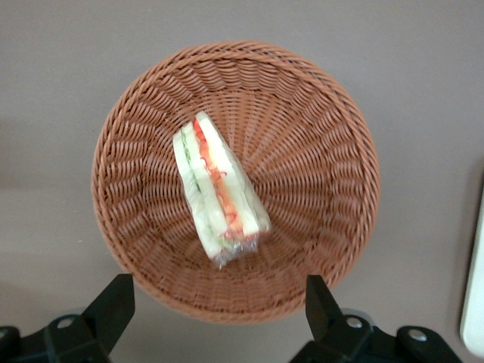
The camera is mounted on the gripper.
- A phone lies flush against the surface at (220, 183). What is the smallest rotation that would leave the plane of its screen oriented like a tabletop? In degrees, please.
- ~43 degrees
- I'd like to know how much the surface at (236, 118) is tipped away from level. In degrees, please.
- ~12 degrees
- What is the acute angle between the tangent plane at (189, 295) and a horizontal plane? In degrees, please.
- ~56 degrees
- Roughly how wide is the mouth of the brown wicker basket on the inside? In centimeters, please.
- ~27.3 centimetres
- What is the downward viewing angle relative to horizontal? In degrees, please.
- ~80 degrees
